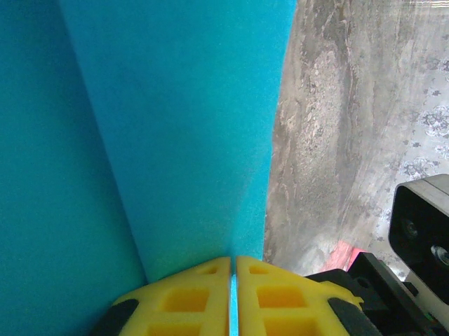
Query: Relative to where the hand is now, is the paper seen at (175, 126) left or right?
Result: left
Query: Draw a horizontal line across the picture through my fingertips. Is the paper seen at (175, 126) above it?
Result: yes
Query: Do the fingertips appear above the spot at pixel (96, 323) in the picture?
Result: yes
